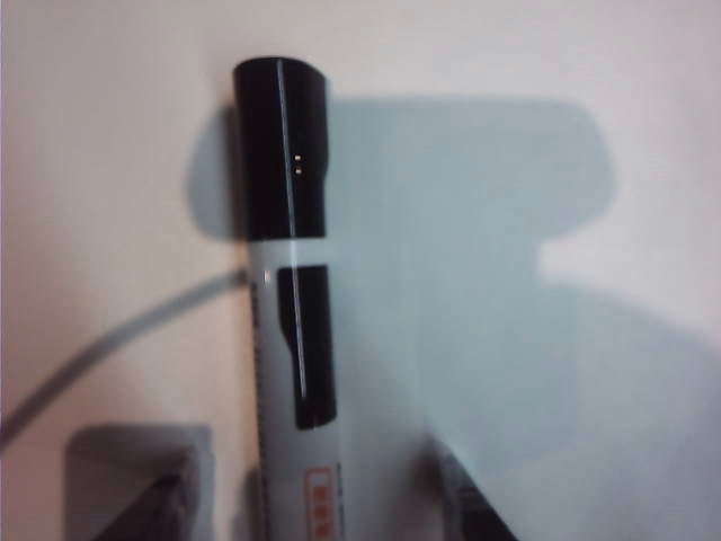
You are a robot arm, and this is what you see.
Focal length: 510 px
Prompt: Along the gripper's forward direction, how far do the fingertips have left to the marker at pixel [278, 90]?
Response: Close to 2.6 cm.

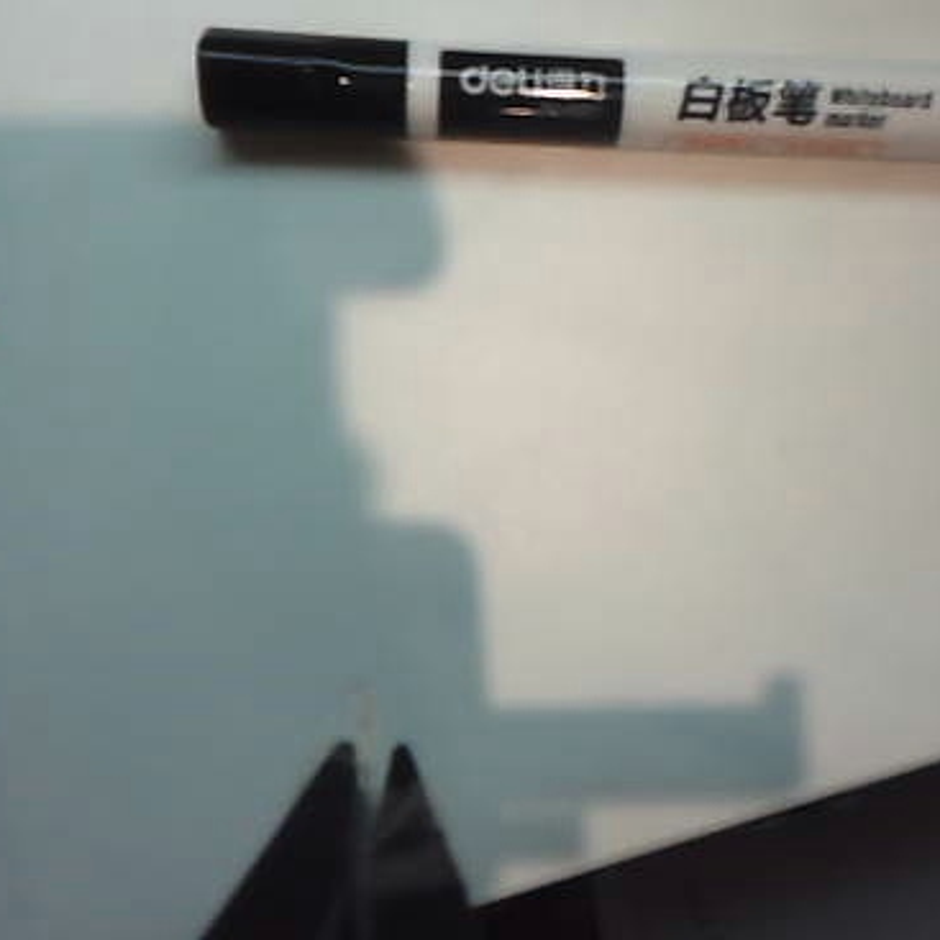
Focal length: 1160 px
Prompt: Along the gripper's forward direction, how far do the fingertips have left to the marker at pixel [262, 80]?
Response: Close to 10.3 cm.

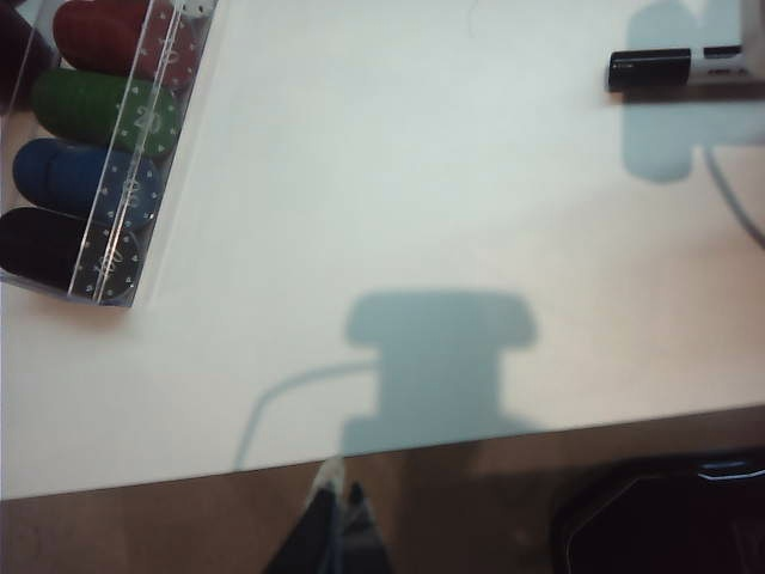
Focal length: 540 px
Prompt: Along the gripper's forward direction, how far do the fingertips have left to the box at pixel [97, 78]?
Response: Close to 23.2 cm.

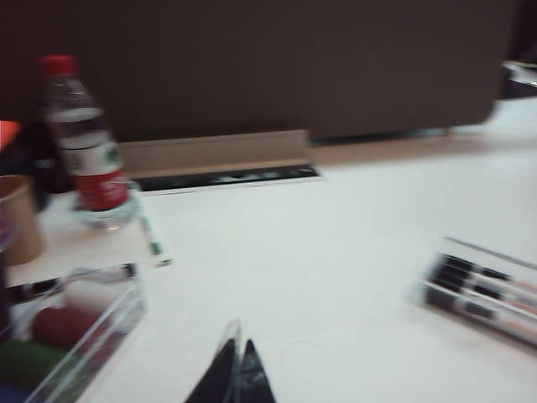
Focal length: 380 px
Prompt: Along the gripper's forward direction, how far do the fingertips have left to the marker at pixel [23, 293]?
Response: Close to 24.3 cm.

